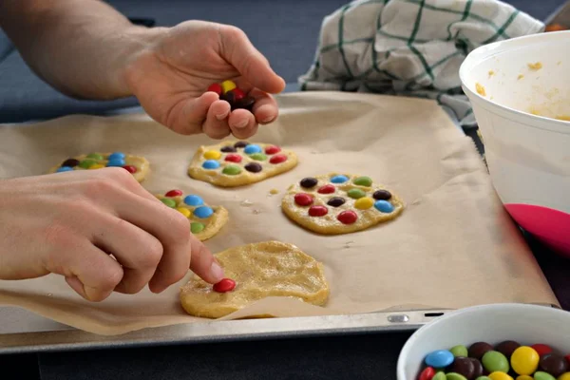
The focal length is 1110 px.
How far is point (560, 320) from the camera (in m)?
0.62
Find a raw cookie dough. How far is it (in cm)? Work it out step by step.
Location: (257, 279)
Opposite edges: (180, 294), (322, 266)
Size in the image = √((322 - 180)² + (294 - 266)²) = 145 px
True size ≈ 10.0 cm
Distance from the camera = focal length · true size / size in the image = 1110 · 10.0 / 145 = 76.6 cm
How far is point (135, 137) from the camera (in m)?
0.99
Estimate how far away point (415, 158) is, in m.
0.92
